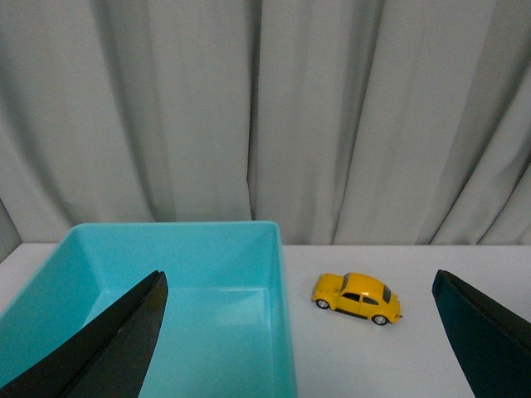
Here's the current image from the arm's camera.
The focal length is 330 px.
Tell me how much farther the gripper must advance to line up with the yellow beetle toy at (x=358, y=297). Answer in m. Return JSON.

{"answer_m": 0.204}

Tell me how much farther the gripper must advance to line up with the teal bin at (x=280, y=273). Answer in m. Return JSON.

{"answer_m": 0.167}

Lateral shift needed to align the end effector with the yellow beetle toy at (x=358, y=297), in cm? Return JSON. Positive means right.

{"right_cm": 10.1}

